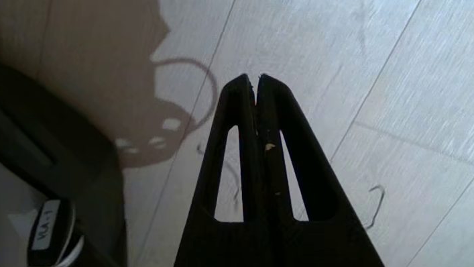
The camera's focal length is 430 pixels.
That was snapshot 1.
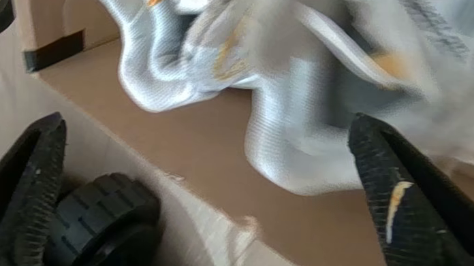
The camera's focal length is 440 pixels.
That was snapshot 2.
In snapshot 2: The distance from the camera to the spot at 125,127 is 27.5cm.
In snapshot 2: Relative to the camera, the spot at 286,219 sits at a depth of 24.4cm.
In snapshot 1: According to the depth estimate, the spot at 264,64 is 48.6cm from the camera.
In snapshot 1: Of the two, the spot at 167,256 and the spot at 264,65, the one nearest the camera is the spot at 264,65.
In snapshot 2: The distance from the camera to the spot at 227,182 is 25.8cm.
